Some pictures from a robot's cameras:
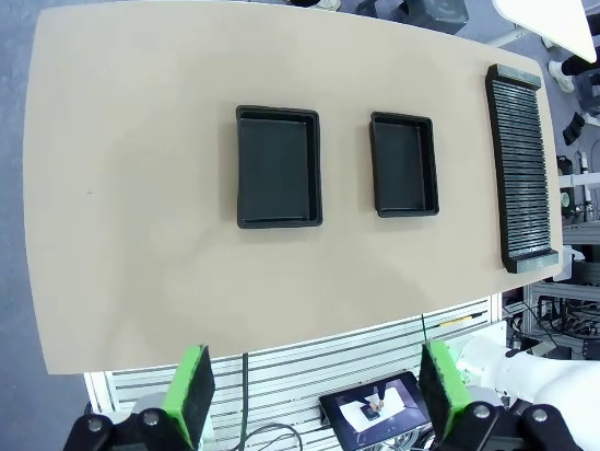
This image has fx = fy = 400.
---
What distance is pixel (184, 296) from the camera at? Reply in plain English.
By my estimate, pixel (184, 296) is 0.585 m from the camera.

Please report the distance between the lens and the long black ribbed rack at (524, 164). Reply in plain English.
Relative to the camera, the long black ribbed rack at (524, 164) sits at a depth of 0.824 m.

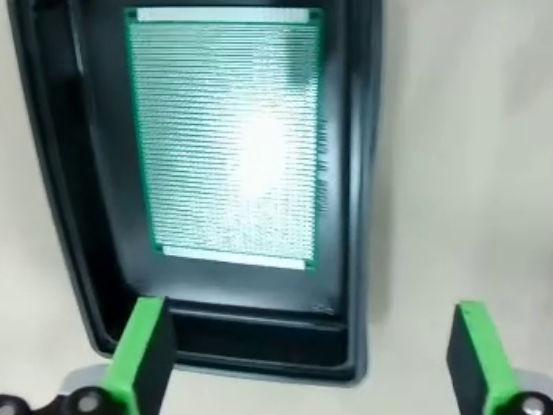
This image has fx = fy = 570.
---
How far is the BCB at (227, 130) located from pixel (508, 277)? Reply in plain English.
A string stretched from the BCB at (227, 130) to pixel (508, 277) would measure 0.143 m.

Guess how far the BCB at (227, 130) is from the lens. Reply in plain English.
The BCB at (227, 130) lies at roughly 0.230 m from the camera.

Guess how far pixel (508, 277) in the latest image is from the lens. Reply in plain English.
The depth of pixel (508, 277) in the latest image is 0.242 m.

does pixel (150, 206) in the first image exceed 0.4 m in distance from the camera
yes

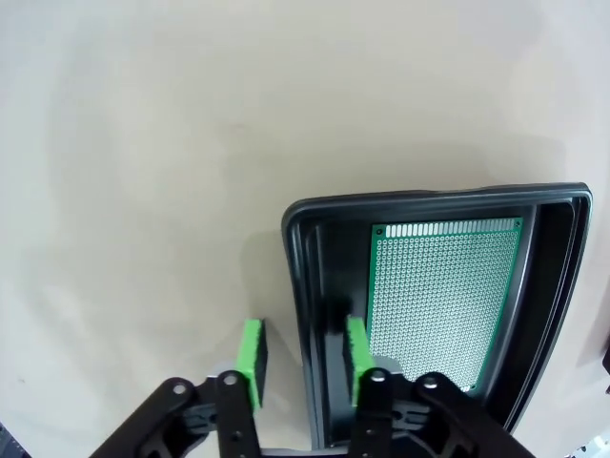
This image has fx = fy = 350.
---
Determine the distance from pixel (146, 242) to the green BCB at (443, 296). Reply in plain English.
Between pixel (146, 242) and the green BCB at (443, 296), the distance is 0.146 m.

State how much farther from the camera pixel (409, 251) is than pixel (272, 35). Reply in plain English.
Depth-wise, pixel (409, 251) exceeds pixel (272, 35) by 0.035 m.

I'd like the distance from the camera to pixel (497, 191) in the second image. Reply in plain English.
Pixel (497, 191) in the second image lies at roughly 0.222 m from the camera.

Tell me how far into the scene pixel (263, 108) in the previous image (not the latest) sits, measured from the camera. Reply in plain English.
The range from the camera to pixel (263, 108) in the previous image (not the latest) is 0.222 m.

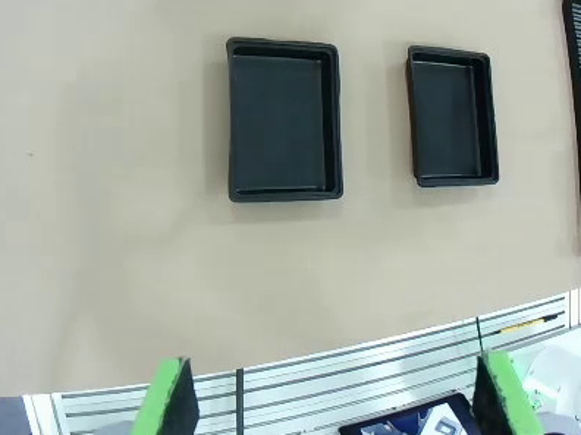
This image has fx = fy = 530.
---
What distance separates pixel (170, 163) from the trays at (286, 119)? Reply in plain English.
A string stretched from pixel (170, 163) to the trays at (286, 119) would measure 0.150 m.

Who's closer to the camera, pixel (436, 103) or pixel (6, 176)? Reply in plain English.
Of pixel (436, 103) and pixel (6, 176), the one in front from the camera's view is pixel (6, 176).

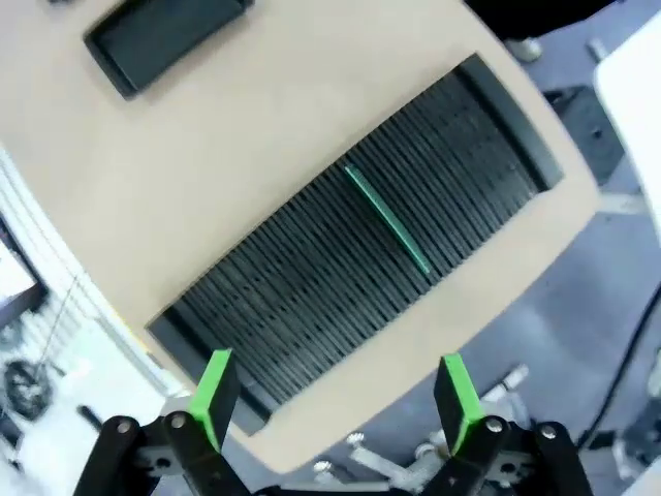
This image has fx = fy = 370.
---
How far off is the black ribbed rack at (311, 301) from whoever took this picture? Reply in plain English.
Relative to the camera, the black ribbed rack at (311, 301) sits at a depth of 0.399 m.

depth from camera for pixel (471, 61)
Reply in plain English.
The distance between the lens and pixel (471, 61) is 0.347 m.

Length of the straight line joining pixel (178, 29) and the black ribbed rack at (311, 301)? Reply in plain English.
The black ribbed rack at (311, 301) lies at a distance from pixel (178, 29) of about 0.370 m.

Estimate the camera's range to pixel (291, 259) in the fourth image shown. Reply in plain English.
The image puts pixel (291, 259) in the fourth image shown at a depth of 0.645 m.

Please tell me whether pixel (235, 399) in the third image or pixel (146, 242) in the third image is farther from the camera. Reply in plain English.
Ranking pixel (235, 399) in the third image and pixel (146, 242) in the third image by depth, the farther comes out as pixel (146, 242) in the third image.

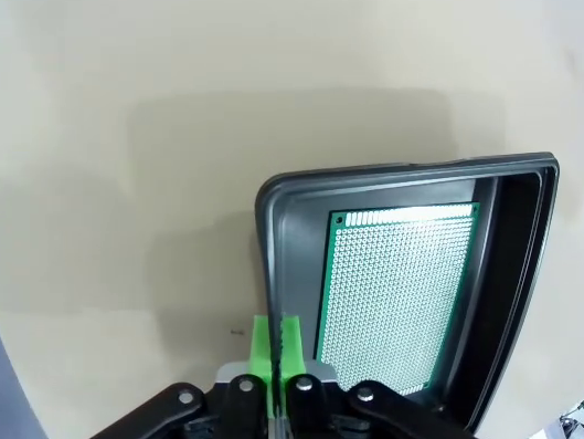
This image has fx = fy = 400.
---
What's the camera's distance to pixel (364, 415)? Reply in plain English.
Pixel (364, 415) lies at roughly 0.096 m from the camera.

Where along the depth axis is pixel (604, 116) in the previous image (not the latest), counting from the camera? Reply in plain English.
Measured from the camera, pixel (604, 116) in the previous image (not the latest) is 0.881 m away.

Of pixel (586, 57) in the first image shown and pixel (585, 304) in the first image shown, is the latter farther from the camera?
yes

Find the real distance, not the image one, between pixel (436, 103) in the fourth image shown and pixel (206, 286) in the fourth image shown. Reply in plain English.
Measured point to point, pixel (436, 103) in the fourth image shown and pixel (206, 286) in the fourth image shown are 0.394 m apart.

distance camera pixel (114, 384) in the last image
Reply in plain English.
The camera's distance to pixel (114, 384) in the last image comes out to 0.166 m.

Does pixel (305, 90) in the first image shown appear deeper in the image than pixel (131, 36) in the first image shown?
yes

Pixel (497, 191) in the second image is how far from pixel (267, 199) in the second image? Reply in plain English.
The 3D distance between pixel (267, 199) in the second image and pixel (497, 191) in the second image comes to 0.099 m.

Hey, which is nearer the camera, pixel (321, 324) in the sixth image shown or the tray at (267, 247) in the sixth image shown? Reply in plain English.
Checking pixel (321, 324) in the sixth image shown against the tray at (267, 247) in the sixth image shown, the one with less depth is the tray at (267, 247) in the sixth image shown.

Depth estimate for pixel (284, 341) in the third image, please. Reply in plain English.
The range from the camera to pixel (284, 341) in the third image is 0.169 m.

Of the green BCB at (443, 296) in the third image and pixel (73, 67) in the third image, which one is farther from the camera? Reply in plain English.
Out of pixel (73, 67) in the third image and the green BCB at (443, 296) in the third image, the one further from the camera is the green BCB at (443, 296) in the third image.

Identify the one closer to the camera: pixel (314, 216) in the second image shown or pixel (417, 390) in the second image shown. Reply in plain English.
Depth-wise, of pixel (314, 216) in the second image shown and pixel (417, 390) in the second image shown, the nearer is pixel (314, 216) in the second image shown.

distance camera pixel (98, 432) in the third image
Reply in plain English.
Pixel (98, 432) in the third image lies at roughly 0.202 m from the camera.

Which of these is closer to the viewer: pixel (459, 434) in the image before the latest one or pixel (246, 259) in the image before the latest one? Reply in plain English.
Of pixel (459, 434) in the image before the latest one and pixel (246, 259) in the image before the latest one, the one in front from the camera's view is pixel (459, 434) in the image before the latest one.

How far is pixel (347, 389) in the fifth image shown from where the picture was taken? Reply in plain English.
Measured from the camera, pixel (347, 389) in the fifth image shown is 0.437 m away.

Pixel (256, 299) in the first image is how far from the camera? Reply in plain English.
The camera is separated from pixel (256, 299) in the first image by 0.625 m.

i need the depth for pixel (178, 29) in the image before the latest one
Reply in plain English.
In camera coordinates, pixel (178, 29) in the image before the latest one has a depth of 0.367 m.

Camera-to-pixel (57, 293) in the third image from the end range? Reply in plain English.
The camera's distance to pixel (57, 293) in the third image from the end comes out to 0.560 m.

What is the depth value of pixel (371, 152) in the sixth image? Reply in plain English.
The camera sees pixel (371, 152) in the sixth image at a depth of 0.167 m.

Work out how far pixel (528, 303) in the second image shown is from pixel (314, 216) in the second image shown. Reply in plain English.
Pixel (528, 303) in the second image shown and pixel (314, 216) in the second image shown sit about 0.112 m from each other.

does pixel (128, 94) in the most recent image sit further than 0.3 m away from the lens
no

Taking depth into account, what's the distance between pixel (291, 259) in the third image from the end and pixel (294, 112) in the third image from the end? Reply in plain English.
As the crow flies, pixel (291, 259) in the third image from the end to pixel (294, 112) in the third image from the end is 0.181 m.

